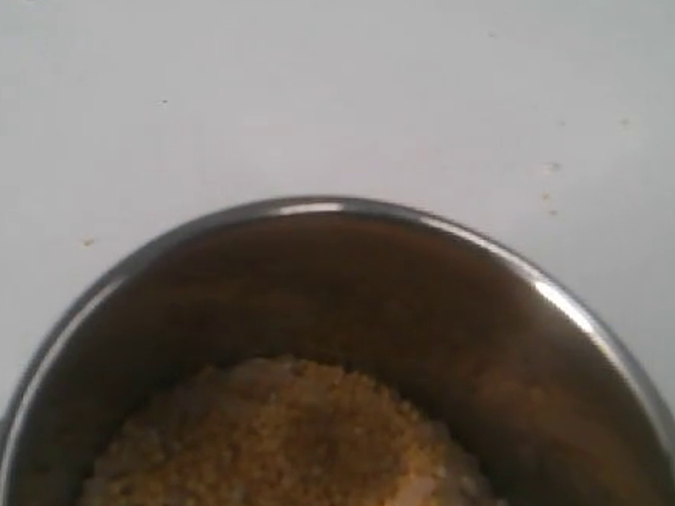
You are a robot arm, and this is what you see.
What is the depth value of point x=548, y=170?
Approximately 212 millimeters
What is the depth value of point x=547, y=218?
Approximately 200 millimeters
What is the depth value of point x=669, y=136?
Approximately 227 millimeters
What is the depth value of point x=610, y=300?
Approximately 187 millimeters
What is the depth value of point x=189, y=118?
Approximately 203 millimeters
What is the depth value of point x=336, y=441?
Approximately 99 millimeters
